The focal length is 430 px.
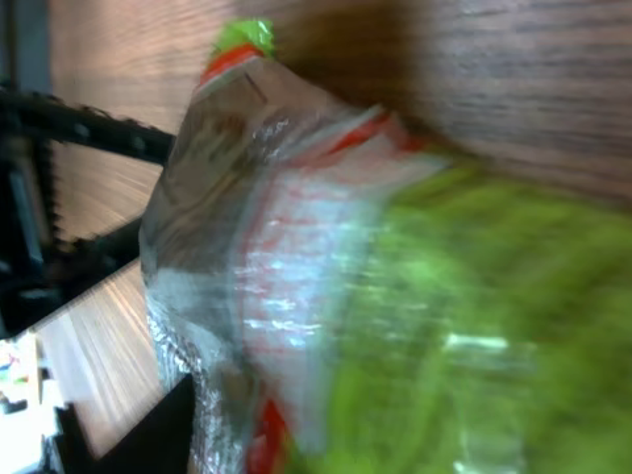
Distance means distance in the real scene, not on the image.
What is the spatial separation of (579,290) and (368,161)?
0.04 meters

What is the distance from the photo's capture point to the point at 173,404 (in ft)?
0.24

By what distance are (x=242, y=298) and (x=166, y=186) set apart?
0.04 m

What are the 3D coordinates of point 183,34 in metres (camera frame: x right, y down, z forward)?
(-0.055, -0.084, 0.172)

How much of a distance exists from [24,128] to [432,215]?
0.315 feet

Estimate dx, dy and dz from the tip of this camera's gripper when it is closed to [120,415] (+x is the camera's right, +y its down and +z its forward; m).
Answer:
(-0.136, 0.097, 0.207)

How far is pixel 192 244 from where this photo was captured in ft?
0.30

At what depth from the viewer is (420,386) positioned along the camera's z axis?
0.225 ft

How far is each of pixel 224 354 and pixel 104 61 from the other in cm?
25.0

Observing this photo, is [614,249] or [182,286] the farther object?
[182,286]

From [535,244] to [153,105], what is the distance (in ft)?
0.62

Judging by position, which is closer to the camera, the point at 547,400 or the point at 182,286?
the point at 547,400

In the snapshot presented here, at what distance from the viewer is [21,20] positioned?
1.261 ft

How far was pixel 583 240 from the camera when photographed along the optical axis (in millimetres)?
67

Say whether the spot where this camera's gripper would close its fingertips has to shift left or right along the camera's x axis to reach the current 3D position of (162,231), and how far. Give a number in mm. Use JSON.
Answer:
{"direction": "left", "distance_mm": 28}

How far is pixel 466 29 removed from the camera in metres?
0.08

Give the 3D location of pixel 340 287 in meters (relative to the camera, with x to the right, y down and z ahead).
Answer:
(0.004, 0.009, 0.076)

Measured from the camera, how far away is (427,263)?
0.07 m

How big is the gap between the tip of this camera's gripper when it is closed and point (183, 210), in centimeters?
4.7

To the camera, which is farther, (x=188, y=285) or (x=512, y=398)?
(x=188, y=285)

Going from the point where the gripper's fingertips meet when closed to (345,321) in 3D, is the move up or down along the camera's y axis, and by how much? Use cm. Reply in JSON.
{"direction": "up", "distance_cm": 2.0}

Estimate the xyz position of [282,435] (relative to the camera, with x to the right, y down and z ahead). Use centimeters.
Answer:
(-0.7, 3.8, 8.1)

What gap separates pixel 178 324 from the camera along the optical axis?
9.3cm

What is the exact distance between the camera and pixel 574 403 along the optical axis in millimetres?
60

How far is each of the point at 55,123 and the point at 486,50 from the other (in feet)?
0.32
